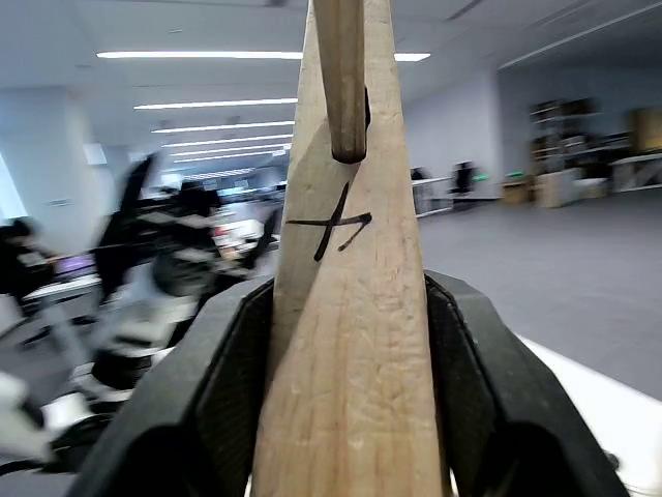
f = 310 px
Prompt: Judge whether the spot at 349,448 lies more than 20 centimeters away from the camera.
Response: no

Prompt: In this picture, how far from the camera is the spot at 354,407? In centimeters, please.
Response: 6.7 centimeters

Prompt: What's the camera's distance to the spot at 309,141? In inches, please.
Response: 3.9 inches

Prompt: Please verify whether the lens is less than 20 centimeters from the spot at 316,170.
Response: yes

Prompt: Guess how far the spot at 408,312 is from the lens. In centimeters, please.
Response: 7.2 centimeters

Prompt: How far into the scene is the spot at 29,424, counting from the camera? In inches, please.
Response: 12.0 inches

